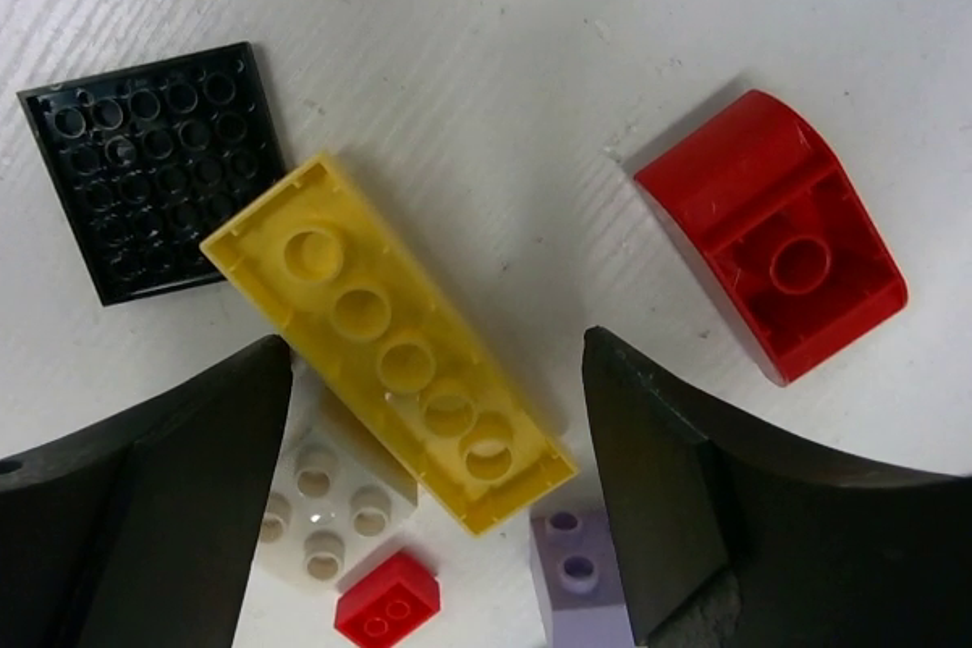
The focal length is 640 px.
### Fingertips to the yellow plate brick located at (309, 251): how far? Roughly is fine. Answer in a sentence.
The yellow plate brick located at (309, 251) sits 37 mm from the gripper's fingertips.

### hmm, the lavender brick located at (574, 566)... left of my hand or right? Answer in a sentence.
In the photo, the lavender brick located at (574, 566) is found to the right of the gripper.

